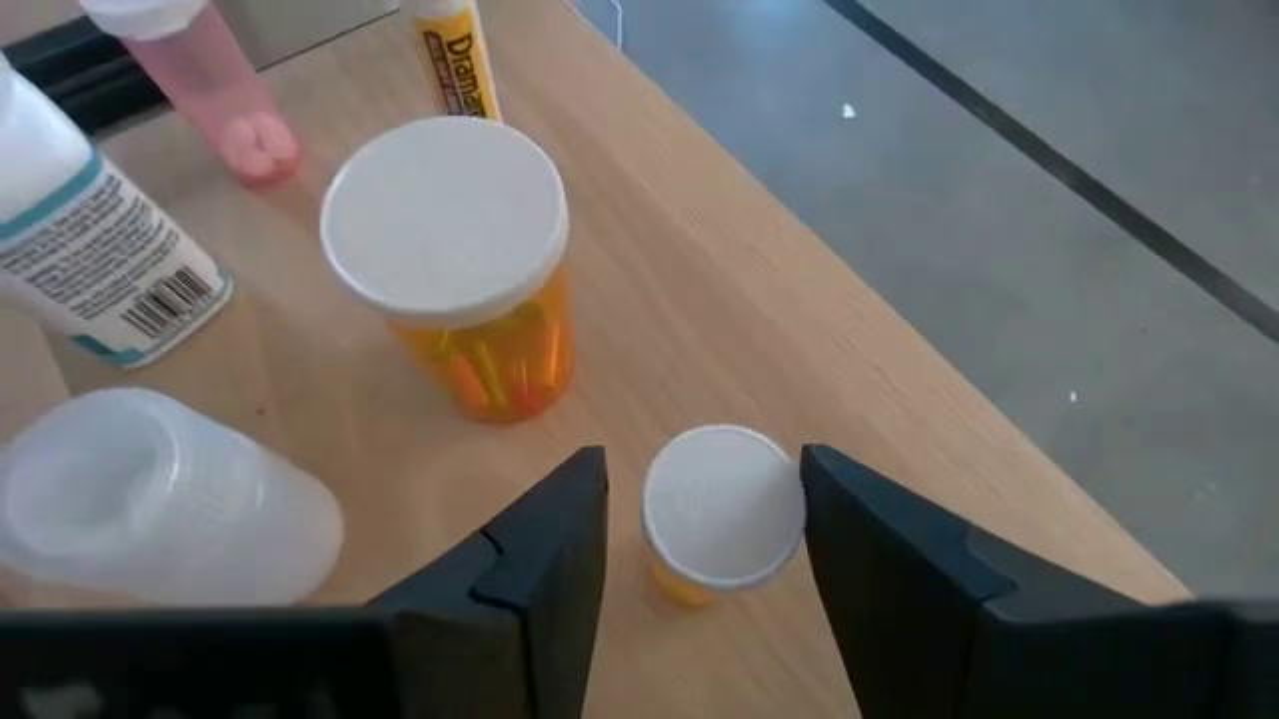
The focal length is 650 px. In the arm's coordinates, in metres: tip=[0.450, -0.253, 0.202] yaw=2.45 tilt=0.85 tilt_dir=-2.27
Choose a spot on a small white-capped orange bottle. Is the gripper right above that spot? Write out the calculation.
Small white-capped orange bottle: at (724, 518)
Where the gripper would land: (712, 470)
Gap right in the picture ≈ 0.001 m
Gap up in the picture ≈ -0.009 m
Picture right, in the arm's axes = (cos(yaw), sin(yaw)) = (cos(2.45), sin(2.45)) = (-0.770, 0.638)
Picture up, in the arm's axes = (-sin(yaw), cos(yaw)) = (-0.638, -0.770)
Move = gap right × picture right + gap up × picture up = 0.001 × (-0.770, 0.638) + (-0.009) × (-0.638, -0.770) = (0.005, 0.008) m
Target = tip + move = (0.450, -0.253) + (0.005, 0.008) = (0.455, -0.245) m
Length of the move = √(0.005² + 0.008²) = 0.009 m
Lined up (within 0.02 m)? 0.009 < 0.02, so yes
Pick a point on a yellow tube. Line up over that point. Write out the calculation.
Yellow tube: at (456, 62)
Where the gripper would land: (712, 470)
Gap right in the picture ≈ -0.060 m
Gap up in the picture ≈ 0.112 m
Picture right, in the arm's axes = (cos(yaw), sin(yaw)) = (cos(2.45), sin(2.45)) = (-0.770, 0.638)
Picture up, in the arm's axes = (-sin(yaw), cos(yaw)) = (-0.638, -0.770)
Move = gap right × picture right + gap up × picture up = -0.060 × (-0.770, 0.638) + 0.112 × (-0.638, -0.770) = (-0.025, -0.125) m
Target = tip + move = (0.450, -0.253) + (-0.025, -0.125) = (0.425, -0.378) m
Length of the move = √((-0.025)² + (-0.125)²) = 0.127 m
Lined up already (within 0.02 m)? 0.127 ≥ 0.02, so no
